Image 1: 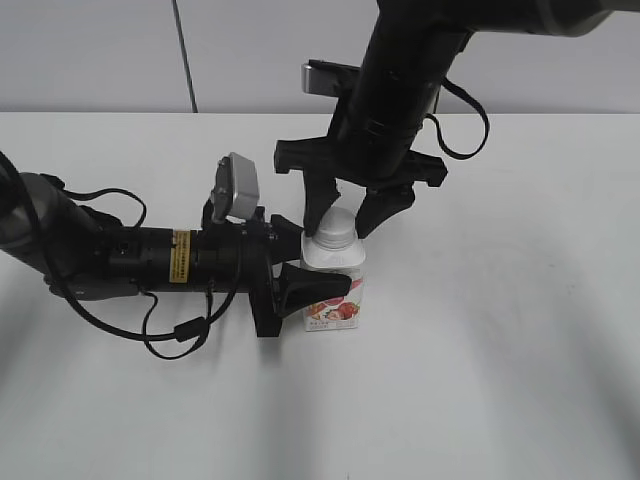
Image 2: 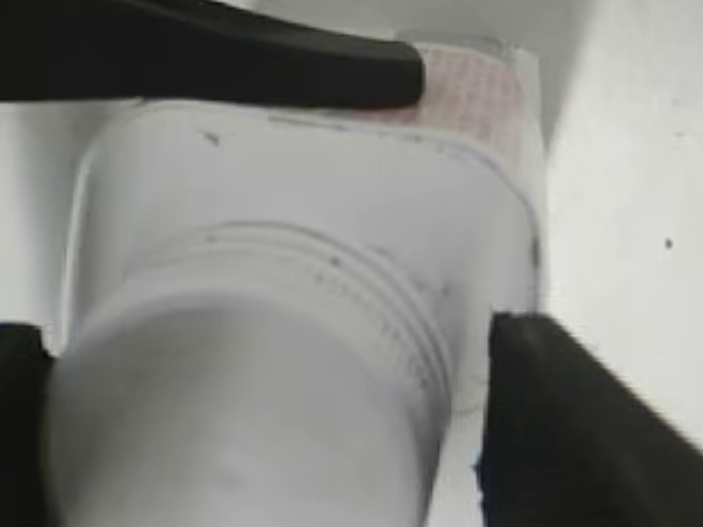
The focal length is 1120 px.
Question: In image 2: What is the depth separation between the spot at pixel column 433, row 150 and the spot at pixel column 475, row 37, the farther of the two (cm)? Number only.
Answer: 8.0

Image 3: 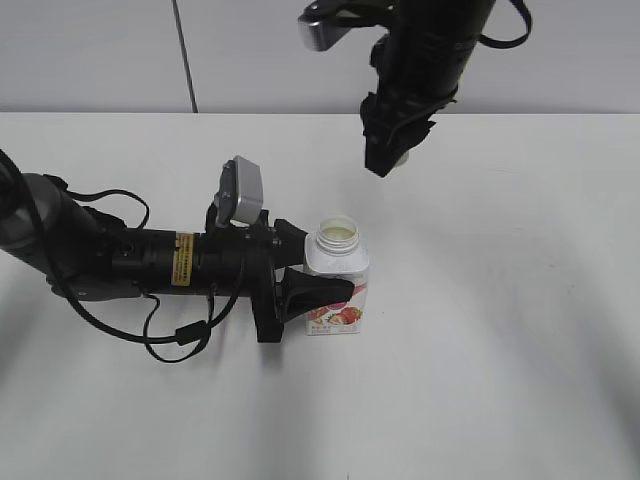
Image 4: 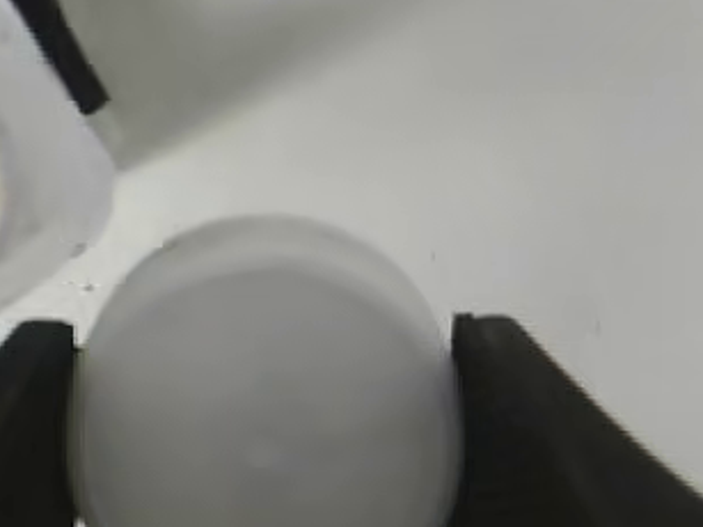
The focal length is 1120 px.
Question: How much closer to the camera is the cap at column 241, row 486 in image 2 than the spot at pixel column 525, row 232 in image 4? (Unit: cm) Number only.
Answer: 18.2

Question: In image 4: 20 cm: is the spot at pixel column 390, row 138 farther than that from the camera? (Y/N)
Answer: Y

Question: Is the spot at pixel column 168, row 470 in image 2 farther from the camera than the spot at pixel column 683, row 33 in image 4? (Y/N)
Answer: N

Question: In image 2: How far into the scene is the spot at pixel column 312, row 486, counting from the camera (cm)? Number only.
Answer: 11.0

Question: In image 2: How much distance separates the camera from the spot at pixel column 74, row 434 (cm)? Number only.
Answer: 11.3

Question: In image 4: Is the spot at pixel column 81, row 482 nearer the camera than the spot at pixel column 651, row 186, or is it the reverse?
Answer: spot at pixel column 81, row 482

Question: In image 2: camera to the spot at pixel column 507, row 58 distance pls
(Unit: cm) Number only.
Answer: 20.1

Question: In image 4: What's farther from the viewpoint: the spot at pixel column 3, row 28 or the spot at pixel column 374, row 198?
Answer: spot at pixel column 374, row 198

